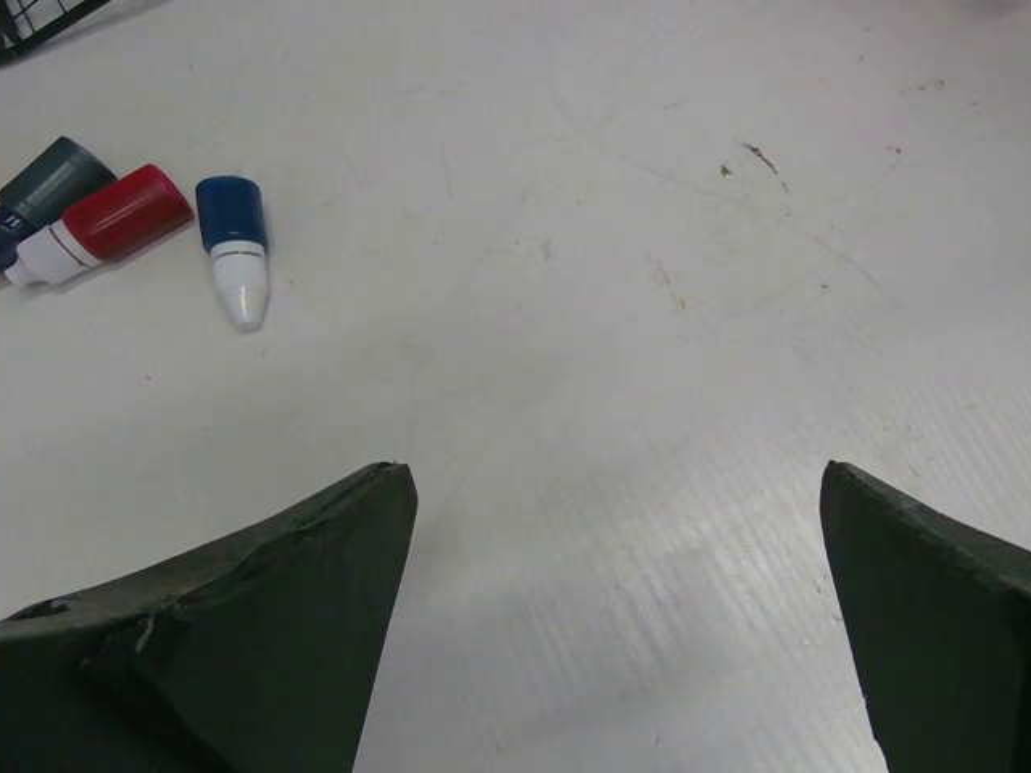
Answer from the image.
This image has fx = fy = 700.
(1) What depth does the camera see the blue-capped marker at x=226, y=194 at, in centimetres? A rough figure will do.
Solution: 24 cm.
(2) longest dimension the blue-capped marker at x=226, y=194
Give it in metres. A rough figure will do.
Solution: 0.05 m.
